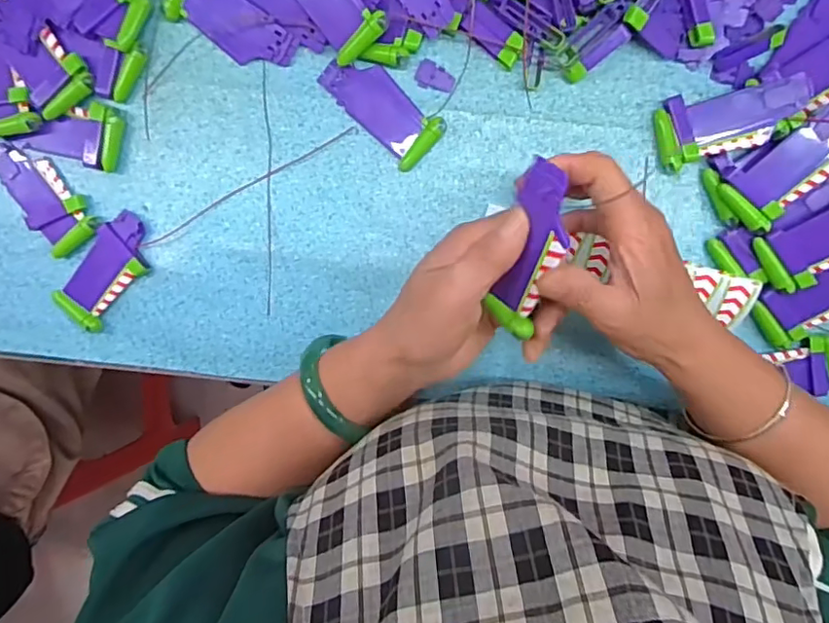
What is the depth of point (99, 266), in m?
0.41
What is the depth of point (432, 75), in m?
0.39
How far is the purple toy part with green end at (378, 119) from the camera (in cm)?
39.1
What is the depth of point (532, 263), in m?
0.28
